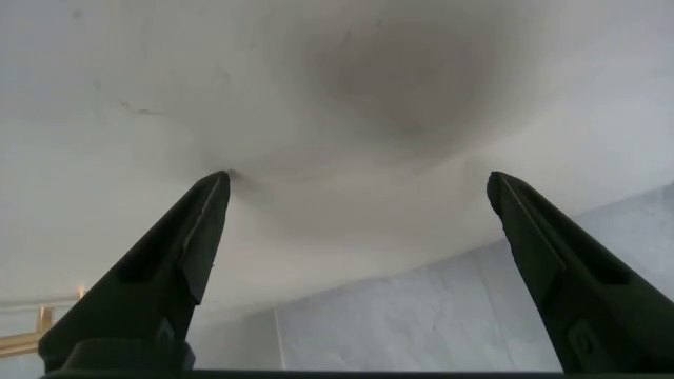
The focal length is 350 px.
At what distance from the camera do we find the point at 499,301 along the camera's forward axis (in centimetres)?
60.3

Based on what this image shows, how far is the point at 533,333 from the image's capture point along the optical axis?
1.843 feet

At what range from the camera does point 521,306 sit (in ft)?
1.898

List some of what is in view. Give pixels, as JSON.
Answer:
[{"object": "pale cabinet door", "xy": [337, 95]}]

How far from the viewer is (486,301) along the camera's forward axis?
616 mm

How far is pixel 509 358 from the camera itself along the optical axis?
0.582 metres
